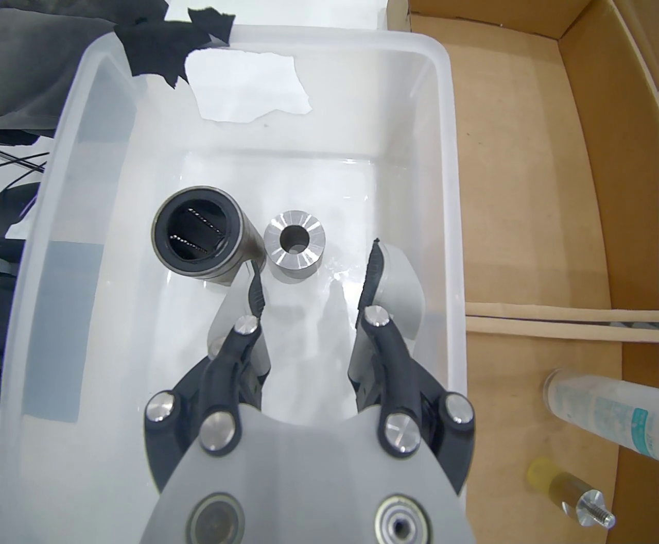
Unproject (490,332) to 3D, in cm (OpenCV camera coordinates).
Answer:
(8.9, 3.7, 12.6)

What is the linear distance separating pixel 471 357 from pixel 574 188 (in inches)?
7.49

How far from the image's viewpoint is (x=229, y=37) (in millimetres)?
123

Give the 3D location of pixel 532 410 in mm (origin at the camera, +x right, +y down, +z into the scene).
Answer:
(167, 119, 180)

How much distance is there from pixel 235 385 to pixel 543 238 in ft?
0.868

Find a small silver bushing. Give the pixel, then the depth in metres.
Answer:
[294, 244], 0.163 metres

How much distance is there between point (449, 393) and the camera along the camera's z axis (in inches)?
2.79

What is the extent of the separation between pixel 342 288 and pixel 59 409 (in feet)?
0.656

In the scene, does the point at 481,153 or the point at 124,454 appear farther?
the point at 481,153

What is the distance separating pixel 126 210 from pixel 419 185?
0.190 metres

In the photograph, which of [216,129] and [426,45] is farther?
[216,129]

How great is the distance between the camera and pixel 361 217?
20.9 cm

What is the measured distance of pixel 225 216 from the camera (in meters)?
0.135

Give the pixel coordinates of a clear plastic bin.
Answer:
(443,170)

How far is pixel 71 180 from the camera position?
0.113 metres

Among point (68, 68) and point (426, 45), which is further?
point (68, 68)

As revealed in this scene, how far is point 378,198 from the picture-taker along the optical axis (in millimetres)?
209

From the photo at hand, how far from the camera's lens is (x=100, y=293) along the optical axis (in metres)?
0.143

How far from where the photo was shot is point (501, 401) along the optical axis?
0.181 meters

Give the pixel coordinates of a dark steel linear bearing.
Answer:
(198, 238)
